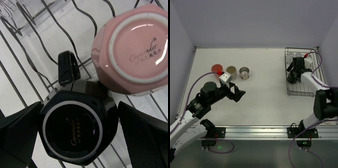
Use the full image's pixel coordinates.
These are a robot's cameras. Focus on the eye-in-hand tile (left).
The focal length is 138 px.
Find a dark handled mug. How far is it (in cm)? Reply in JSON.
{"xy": [74, 136], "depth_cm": 10.3}
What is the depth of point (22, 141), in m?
0.101
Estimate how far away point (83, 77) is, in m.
0.237
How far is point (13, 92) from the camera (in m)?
0.263
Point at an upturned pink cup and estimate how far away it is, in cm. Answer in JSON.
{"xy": [140, 49], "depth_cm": 9.4}
